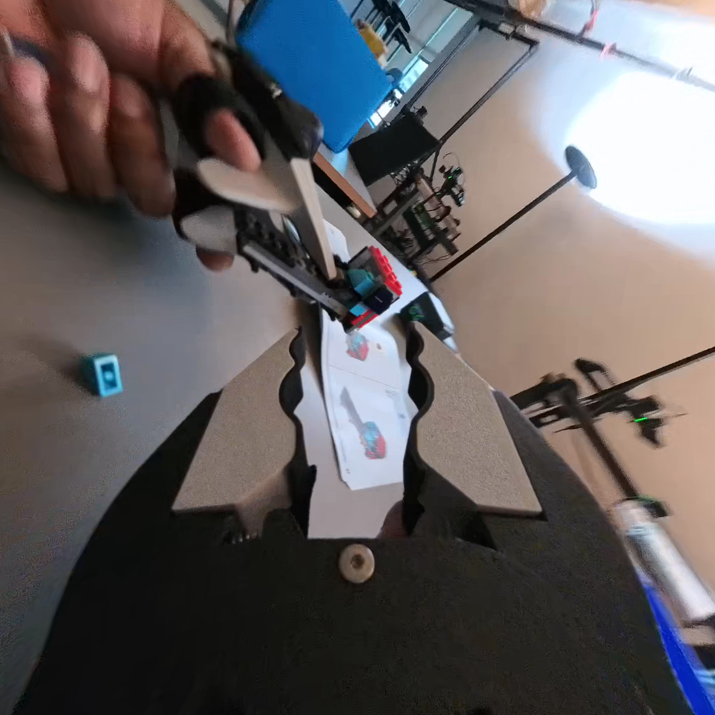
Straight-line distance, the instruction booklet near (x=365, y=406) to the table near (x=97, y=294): 20 centimetres.
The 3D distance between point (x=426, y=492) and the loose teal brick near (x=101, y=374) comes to 14 centimetres.
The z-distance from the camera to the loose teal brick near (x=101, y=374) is 12 centimetres.
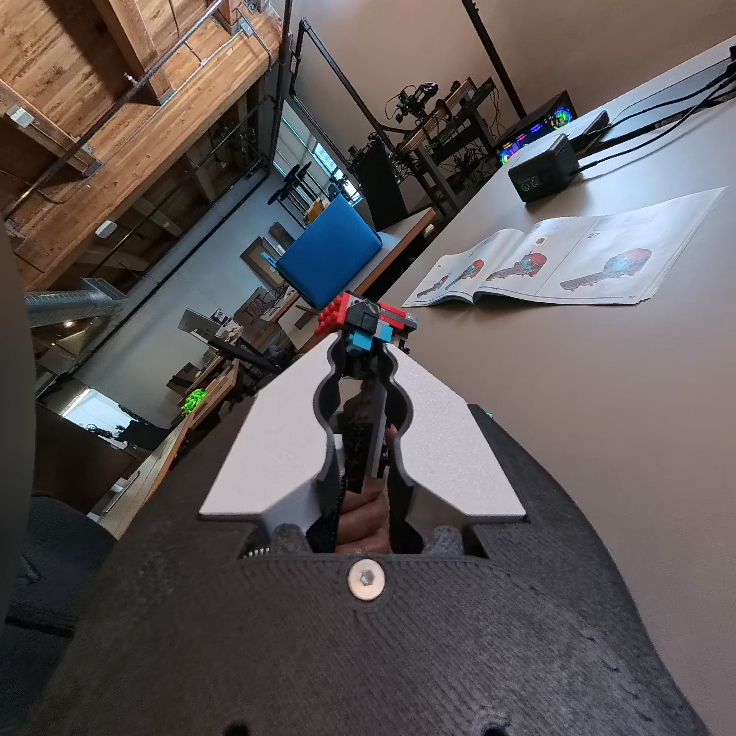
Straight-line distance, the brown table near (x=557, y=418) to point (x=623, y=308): 11 centimetres.
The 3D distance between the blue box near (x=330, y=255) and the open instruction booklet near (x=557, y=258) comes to 105 centimetres.
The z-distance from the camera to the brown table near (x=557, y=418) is 22 centimetres.
